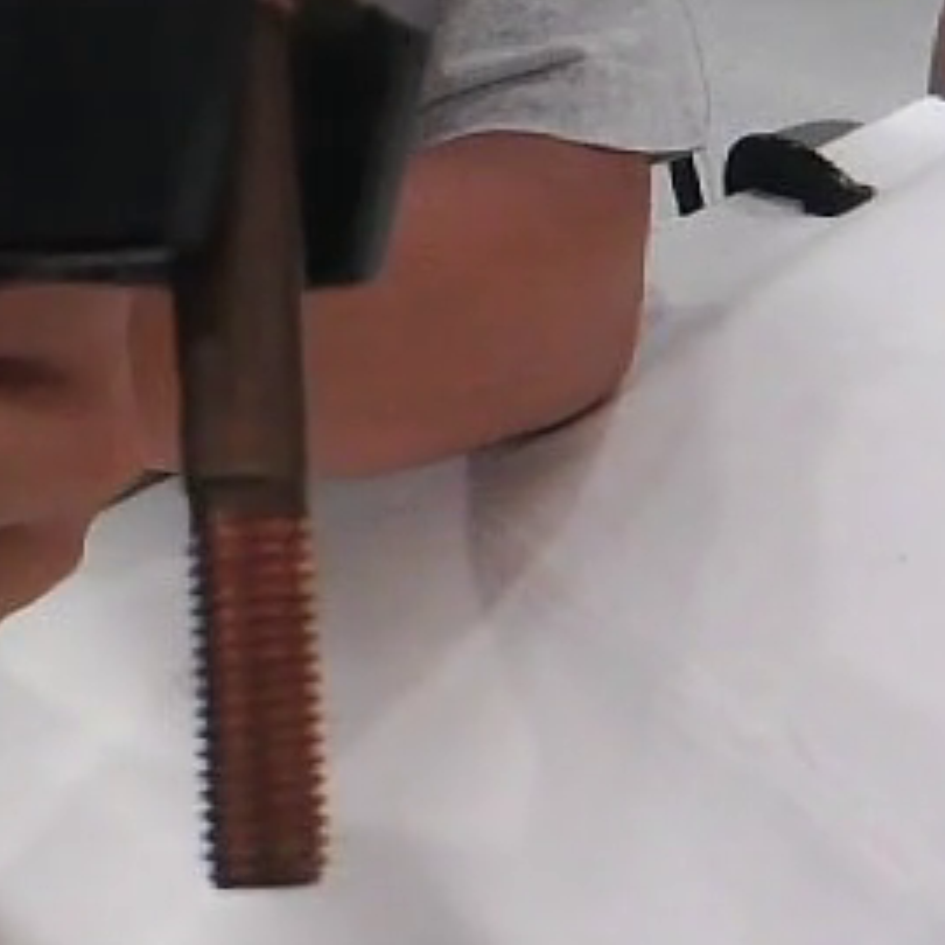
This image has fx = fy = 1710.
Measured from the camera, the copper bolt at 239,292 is 11.9 centimeters away.
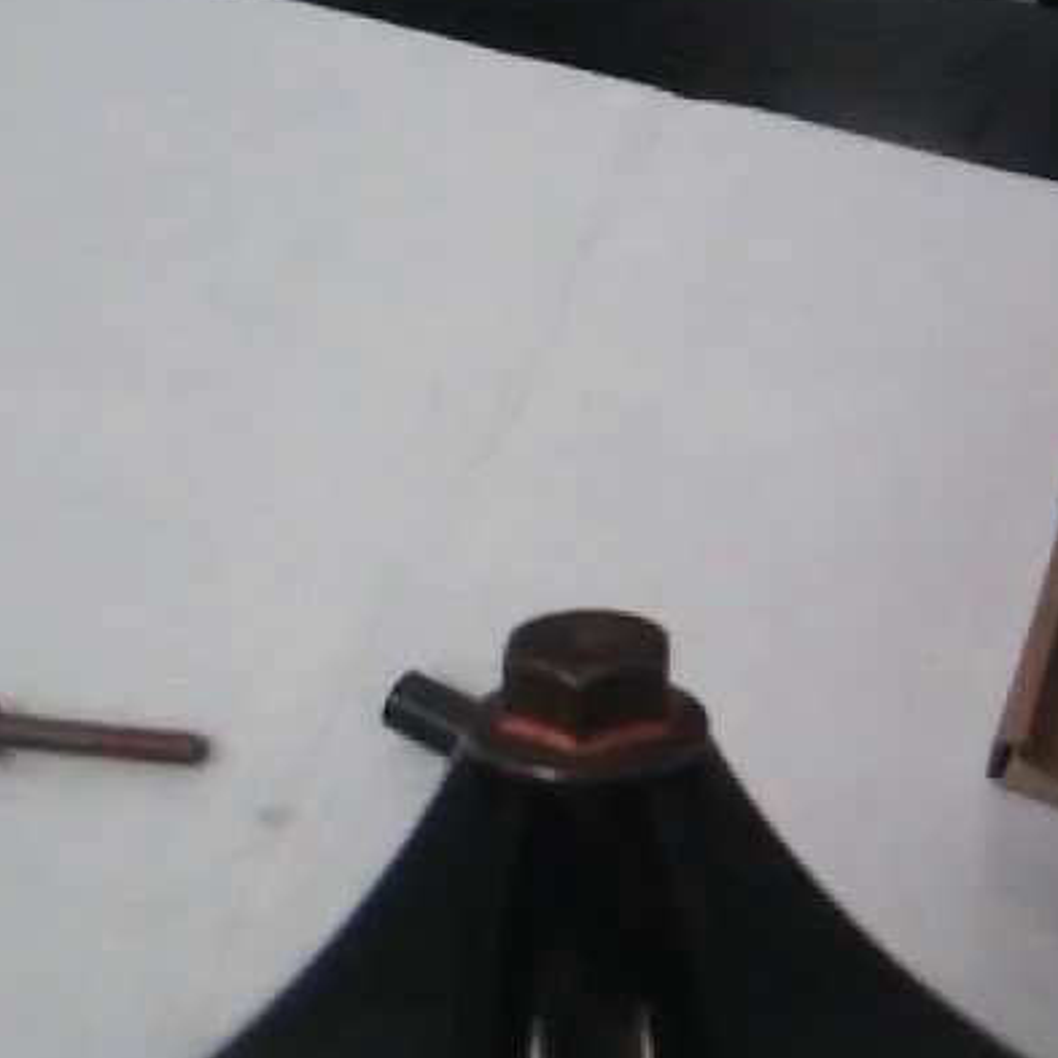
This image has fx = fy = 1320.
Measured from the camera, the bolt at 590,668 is 10.9 centimeters away.
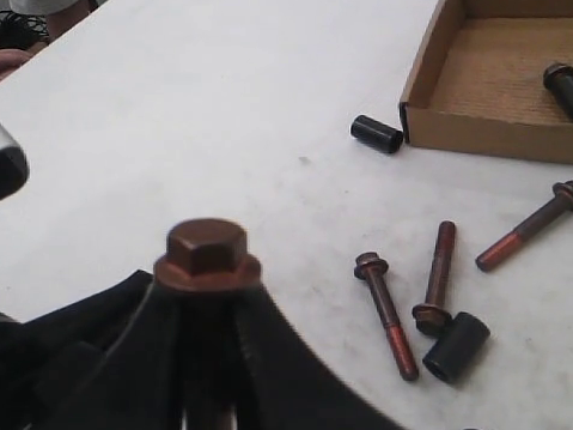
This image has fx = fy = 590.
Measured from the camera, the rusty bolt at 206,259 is 10.7 centimeters away.
